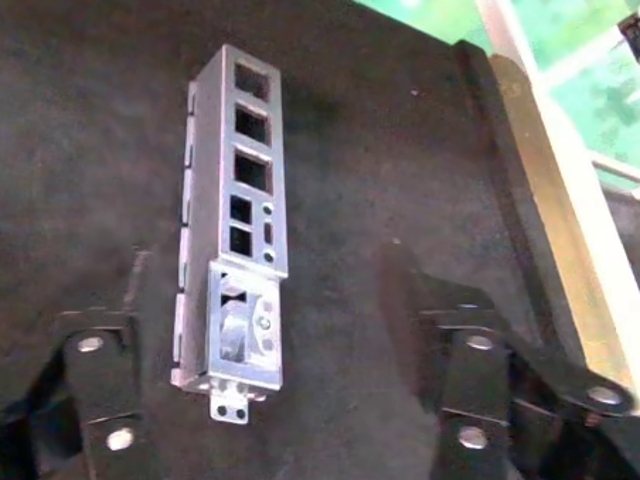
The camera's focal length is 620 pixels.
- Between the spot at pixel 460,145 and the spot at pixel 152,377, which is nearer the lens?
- The spot at pixel 152,377.
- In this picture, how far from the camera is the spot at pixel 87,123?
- About 201mm.
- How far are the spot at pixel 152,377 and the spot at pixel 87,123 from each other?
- About 88mm.
